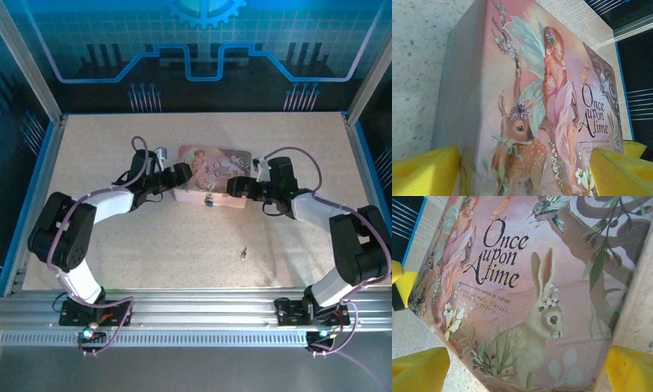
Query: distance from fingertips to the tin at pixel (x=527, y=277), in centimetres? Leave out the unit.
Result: 4.6
